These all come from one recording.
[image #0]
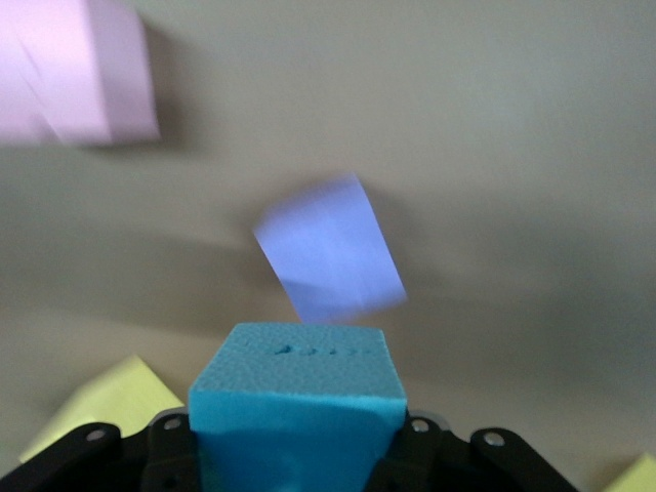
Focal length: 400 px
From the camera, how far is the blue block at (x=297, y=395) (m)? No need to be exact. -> 0.11
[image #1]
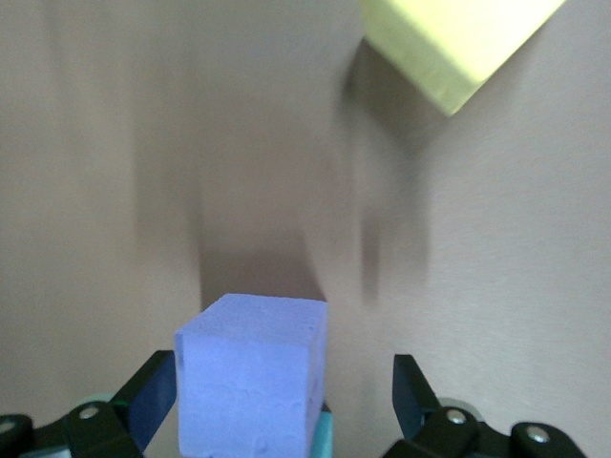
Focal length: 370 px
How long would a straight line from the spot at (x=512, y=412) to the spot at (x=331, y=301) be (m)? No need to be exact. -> 0.11
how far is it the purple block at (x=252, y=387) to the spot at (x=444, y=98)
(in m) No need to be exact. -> 0.14
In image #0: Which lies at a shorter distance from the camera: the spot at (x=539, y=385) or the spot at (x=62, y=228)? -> spot at (x=62, y=228)
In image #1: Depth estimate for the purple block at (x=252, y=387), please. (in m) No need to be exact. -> 0.15
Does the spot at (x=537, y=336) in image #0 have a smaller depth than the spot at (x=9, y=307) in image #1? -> No.
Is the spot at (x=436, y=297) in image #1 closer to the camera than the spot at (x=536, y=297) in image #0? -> Yes.
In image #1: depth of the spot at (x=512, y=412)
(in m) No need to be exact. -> 0.19
